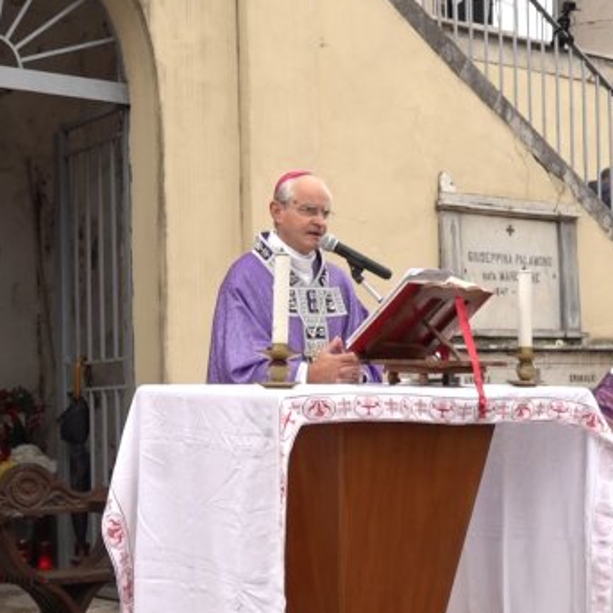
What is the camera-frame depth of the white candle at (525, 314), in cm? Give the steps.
Opposite edges: (525, 269), (525, 348)
True size across the line of sight ≈ 26.8 cm
Apparent size = 348 - 269 = 79 px
Focal length ≈ 1500 px
Depth = focal length · true size / apparent size = 1500 · 26.8 / 79 = 508.9 cm
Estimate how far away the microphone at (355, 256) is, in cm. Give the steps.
Opposite edges: (321, 240), (389, 280)
True size across the line of sight ≈ 26.5 cm
Apparent size = √((389 - 321)² + (280 - 240)²) = 79 px
Depth = focal length · true size / apparent size = 1500 · 26.5 / 79 = 503.2 cm
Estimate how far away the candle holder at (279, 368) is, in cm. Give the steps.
Opposite edges: (277, 342), (277, 387)
True size across the line of sight ≈ 13.7 cm
Apparent size = 387 - 342 = 45 px
Depth = focal length · true size / apparent size = 1500 · 13.7 / 45 = 456.7 cm
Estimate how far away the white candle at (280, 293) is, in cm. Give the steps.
Opposite edges: (282, 253), (279, 344)
True size across the line of sight ≈ 27.8 cm
Apparent size = √((282 - 279)² + (344 - 253)²) = 91 px
Depth = focal length · true size / apparent size = 1500 · 27.8 / 91 = 458.2 cm
